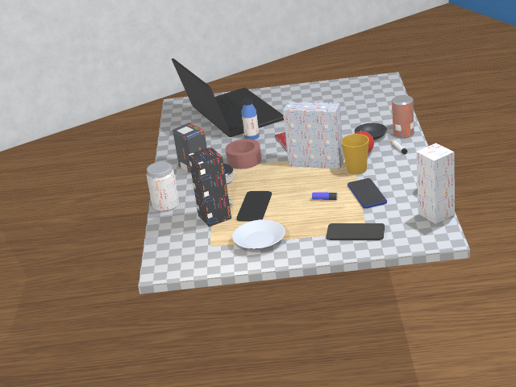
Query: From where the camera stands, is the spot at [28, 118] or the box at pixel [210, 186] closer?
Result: the box at pixel [210, 186]
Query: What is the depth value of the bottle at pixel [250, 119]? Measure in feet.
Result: about 10.1 ft
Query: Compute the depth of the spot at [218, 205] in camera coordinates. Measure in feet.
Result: about 8.7 ft
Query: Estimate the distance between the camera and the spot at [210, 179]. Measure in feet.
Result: about 8.6 ft
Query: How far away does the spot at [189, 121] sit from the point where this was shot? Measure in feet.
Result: about 10.8 ft
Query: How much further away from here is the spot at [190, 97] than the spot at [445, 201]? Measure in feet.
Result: about 2.6 ft
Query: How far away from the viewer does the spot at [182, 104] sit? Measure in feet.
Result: about 11.2 ft
